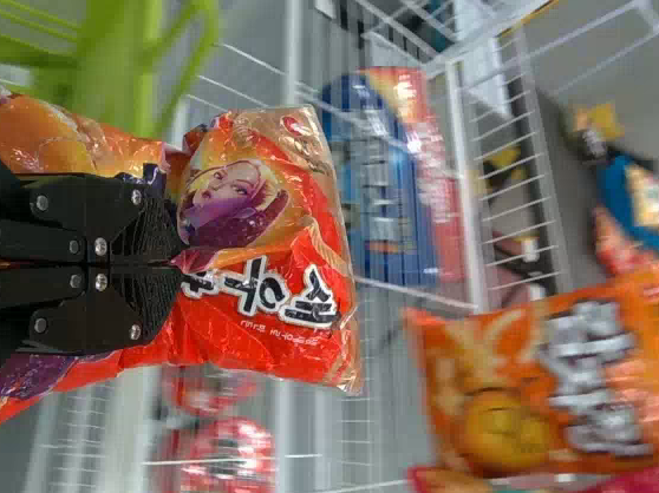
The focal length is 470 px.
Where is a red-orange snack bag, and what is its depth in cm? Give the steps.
Pixel: (585, 381)
Edge pixels: (549, 298), (583, 471)
Size in the image = sqrt((583 - 549)^2 + (471 - 298)^2) = 176 px
Actual size: about 13.4 cm
Depth = focal length * actual size / size in the image = 470 * 13.4 / 176 = 35.8 cm
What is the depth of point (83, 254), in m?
0.12
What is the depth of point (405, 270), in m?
0.52
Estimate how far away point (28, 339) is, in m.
0.11
